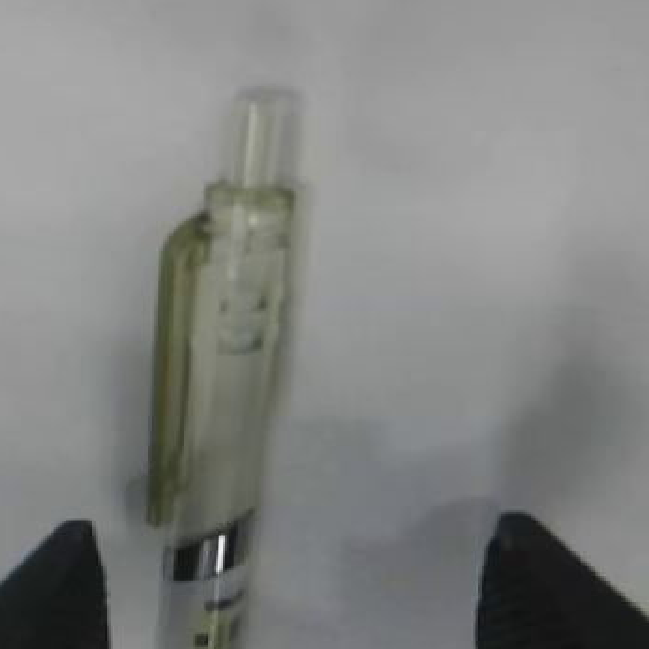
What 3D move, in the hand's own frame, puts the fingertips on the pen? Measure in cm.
0.9 cm left; 0.6 cm up; 0.2 cm forward
